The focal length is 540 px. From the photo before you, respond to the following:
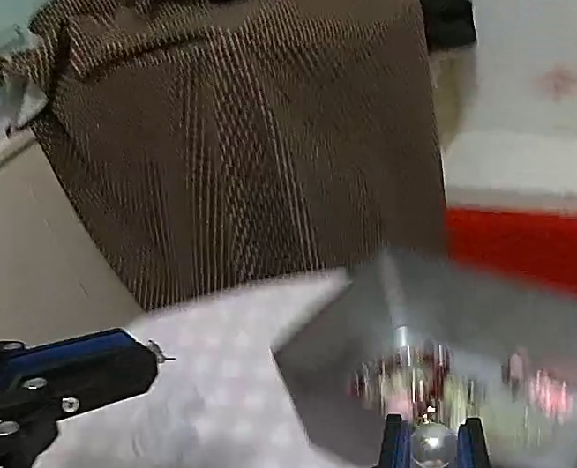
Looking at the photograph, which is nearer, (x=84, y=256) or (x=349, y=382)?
(x=349, y=382)

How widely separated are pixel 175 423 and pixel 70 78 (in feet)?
2.231

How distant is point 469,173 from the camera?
1.118 m

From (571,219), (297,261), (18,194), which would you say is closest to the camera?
(297,261)

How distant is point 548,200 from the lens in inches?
38.93

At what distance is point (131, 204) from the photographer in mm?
890

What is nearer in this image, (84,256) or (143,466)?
(143,466)

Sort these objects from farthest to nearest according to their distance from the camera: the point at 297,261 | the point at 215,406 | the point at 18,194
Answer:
the point at 18,194, the point at 297,261, the point at 215,406

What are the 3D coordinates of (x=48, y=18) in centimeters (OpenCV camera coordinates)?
(-44.9, -38.5, 86.1)

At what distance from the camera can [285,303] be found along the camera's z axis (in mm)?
376

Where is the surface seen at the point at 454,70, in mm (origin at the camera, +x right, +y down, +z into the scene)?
(385, -408, 1246)

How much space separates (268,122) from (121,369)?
0.500 metres

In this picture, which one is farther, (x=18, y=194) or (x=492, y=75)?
(x=492, y=75)

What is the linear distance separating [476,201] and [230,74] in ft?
2.115

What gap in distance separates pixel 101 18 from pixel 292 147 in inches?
19.37

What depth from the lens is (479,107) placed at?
1.270m

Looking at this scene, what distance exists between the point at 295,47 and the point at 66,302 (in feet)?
1.956

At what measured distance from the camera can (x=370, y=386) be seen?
0.281 meters

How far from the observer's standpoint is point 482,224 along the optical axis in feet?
3.423

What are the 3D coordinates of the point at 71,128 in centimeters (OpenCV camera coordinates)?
(-36.7, -17.8, 84.4)

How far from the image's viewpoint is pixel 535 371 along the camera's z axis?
0.254 m

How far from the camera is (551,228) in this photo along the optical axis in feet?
3.187

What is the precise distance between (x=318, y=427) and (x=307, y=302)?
130 millimetres
